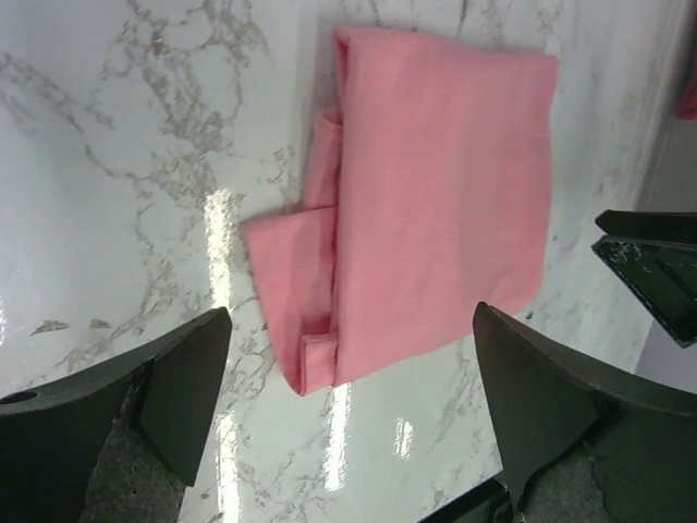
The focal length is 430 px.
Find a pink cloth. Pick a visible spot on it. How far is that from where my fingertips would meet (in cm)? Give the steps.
Where the fingertips would meet: at (349, 316), depth ≈ 14.9 cm
Pink cloth: at (422, 222), depth ≈ 26.3 cm
Forward = object depth − fingertip depth = 26.3 − 14.9 = 11.4 cm
Right of the fingertips ≈ 4.3 cm
Down from the fingertips ≈ -4.3 cm
Straight-line distance = √(forward² + right² + down²) = √(11.4² + 4.3² + (-4.3)²) = 12.9 cm
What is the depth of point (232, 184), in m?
0.226
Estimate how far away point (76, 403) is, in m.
0.069
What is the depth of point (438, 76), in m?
0.244
